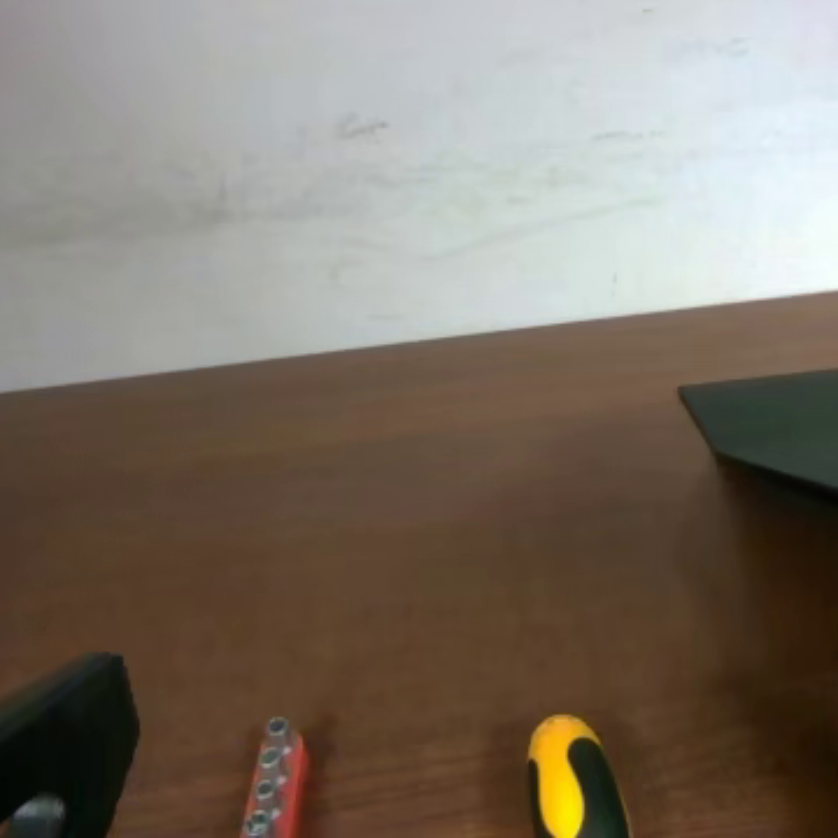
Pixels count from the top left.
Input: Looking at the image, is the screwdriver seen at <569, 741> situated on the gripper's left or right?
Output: right
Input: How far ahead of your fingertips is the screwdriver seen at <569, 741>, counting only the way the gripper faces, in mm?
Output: 109 mm
